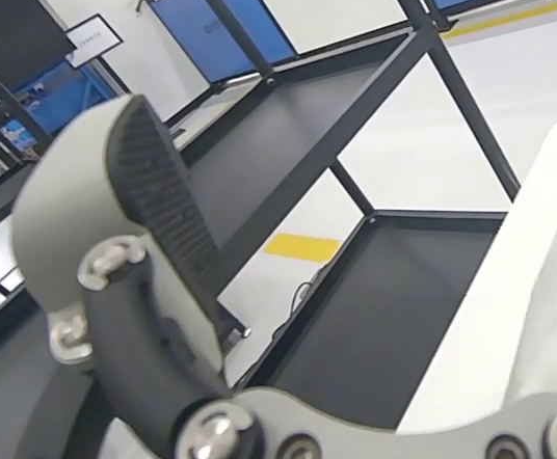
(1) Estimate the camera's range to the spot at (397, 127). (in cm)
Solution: 202.0 centimetres
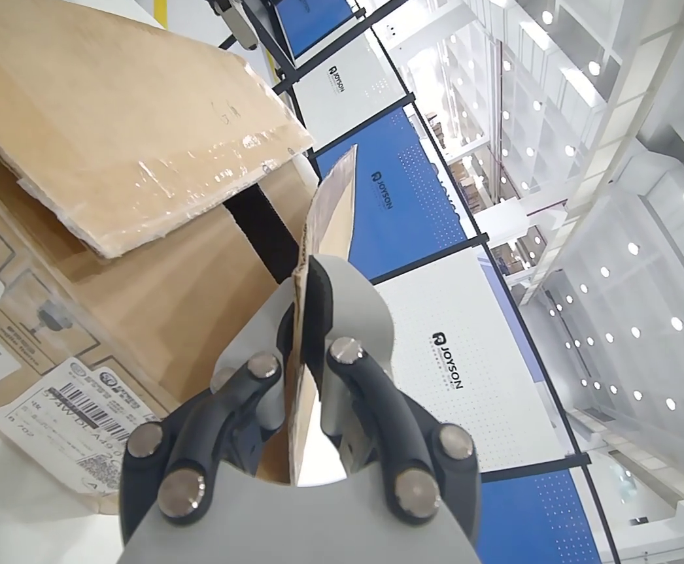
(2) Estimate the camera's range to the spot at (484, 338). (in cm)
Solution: 217.8 centimetres
